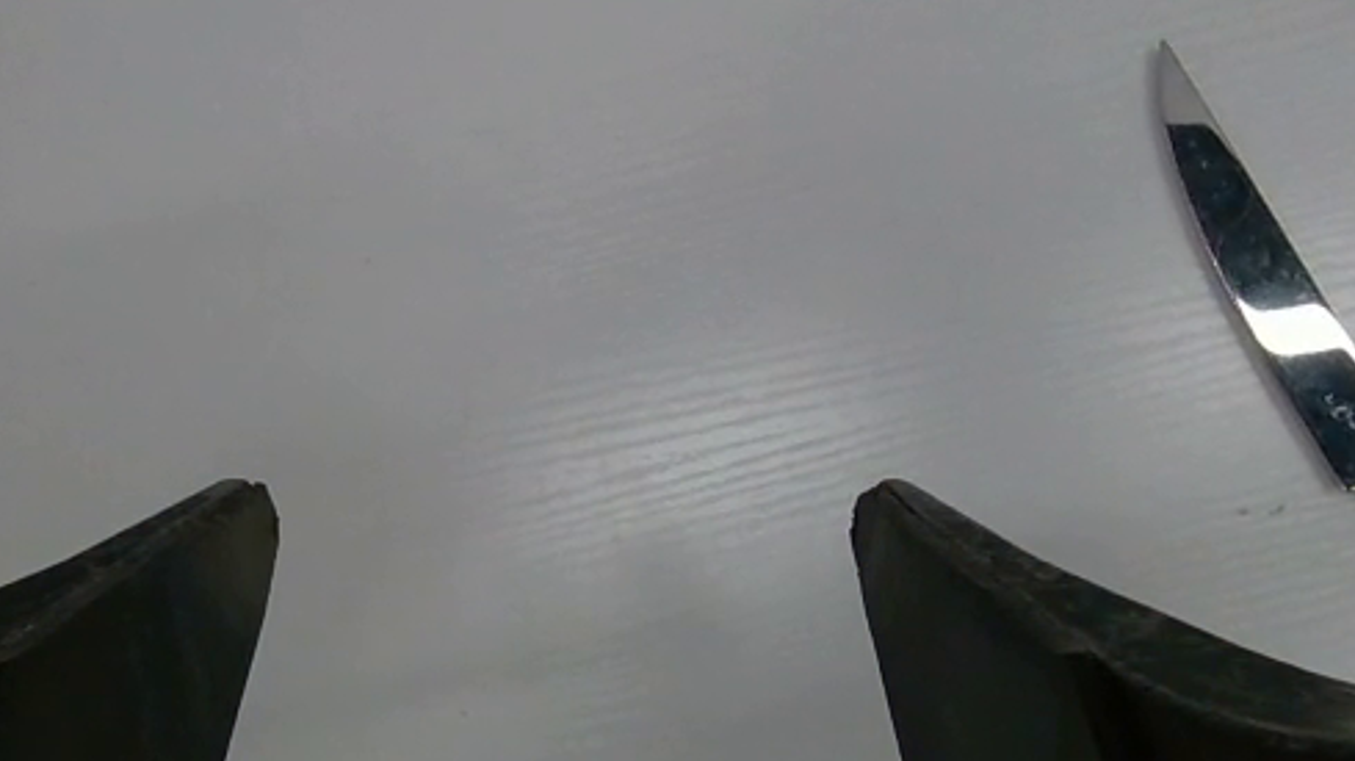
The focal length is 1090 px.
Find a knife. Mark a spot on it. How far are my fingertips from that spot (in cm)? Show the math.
Where the fingertips would meet: at (557, 496), depth ≈ 14.9 cm
Knife: at (1320, 369), depth ≈ 24.3 cm
Ahead = object depth - fingertip depth = 24.3 - 14.9 = 9.4 cm
Right of the fingertips ≈ 16.9 cm
Down from the fingertips ≈ -1.8 cm
Distance = sqrt(ahead^2 + right^2 + down^2) = sqrt(9.4^2 + 16.9^2 + (-1.8)^2) = 19.4 cm
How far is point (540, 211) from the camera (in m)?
0.293
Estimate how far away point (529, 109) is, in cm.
29.8
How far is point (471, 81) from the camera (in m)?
0.304
